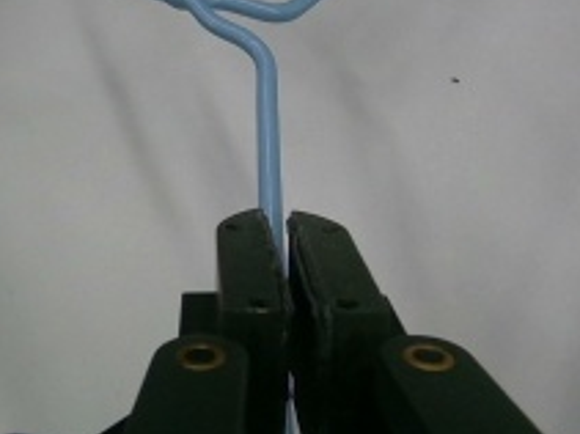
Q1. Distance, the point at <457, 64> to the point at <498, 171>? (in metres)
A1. 0.035 m

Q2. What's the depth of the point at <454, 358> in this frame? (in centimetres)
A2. 7.2 cm

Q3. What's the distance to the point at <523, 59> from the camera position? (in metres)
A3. 0.173 m

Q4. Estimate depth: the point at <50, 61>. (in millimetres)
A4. 186 mm

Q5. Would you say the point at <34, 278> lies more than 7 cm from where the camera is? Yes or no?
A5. Yes

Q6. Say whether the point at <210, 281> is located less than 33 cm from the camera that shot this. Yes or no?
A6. Yes

